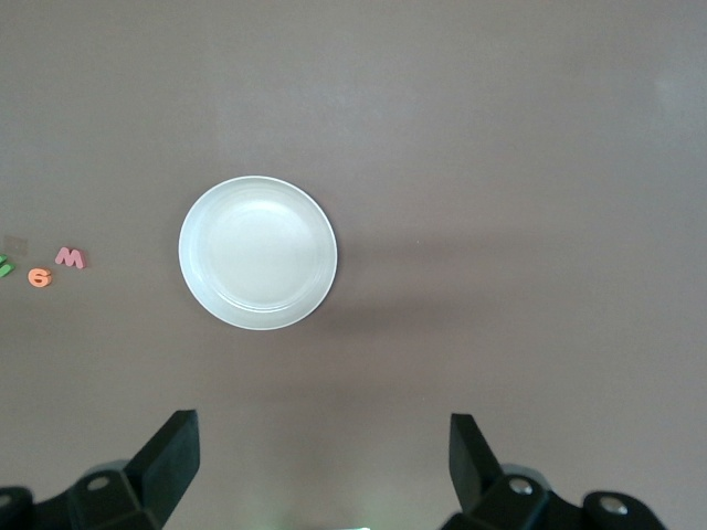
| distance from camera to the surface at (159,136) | 20.8 in |
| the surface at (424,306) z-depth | 22.7 in |
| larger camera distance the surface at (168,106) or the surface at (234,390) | the surface at (234,390) |
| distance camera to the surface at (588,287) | 22.6 in |
